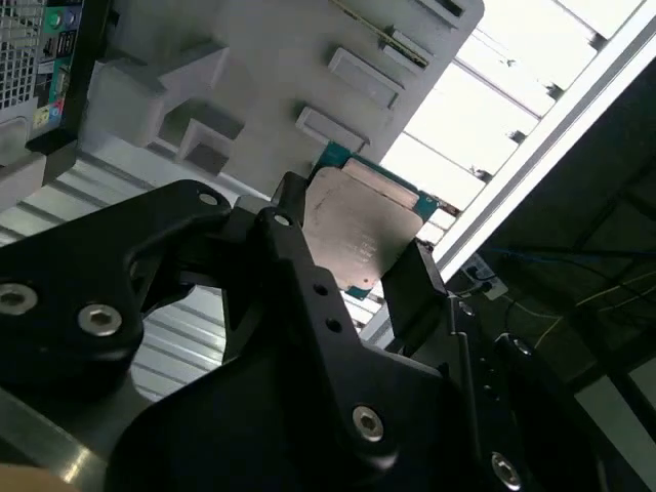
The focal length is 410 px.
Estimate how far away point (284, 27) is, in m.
0.282
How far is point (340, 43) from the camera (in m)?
0.286
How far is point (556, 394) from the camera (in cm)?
9.9
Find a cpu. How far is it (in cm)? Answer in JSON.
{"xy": [362, 229], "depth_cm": 14.9}
